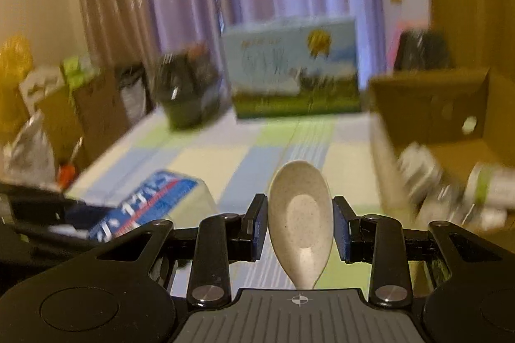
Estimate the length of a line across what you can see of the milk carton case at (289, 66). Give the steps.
True span ~ 27.2 cm
Opposite edges: (227, 70), (357, 62)
Span in the image = sqrt((357 - 227)**2 + (70 - 62)**2) = 130 px
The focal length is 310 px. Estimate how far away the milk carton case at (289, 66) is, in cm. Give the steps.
Distance = focal length * true span / span in the image = 310 * 27.2 / 130 = 64.9 cm
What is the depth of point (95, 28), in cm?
167.9
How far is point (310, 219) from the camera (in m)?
0.142
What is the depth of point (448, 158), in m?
0.466
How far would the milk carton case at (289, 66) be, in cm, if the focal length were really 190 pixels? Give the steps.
Distance = focal length * true span / span in the image = 190 * 27.2 / 130 = 39.8 cm
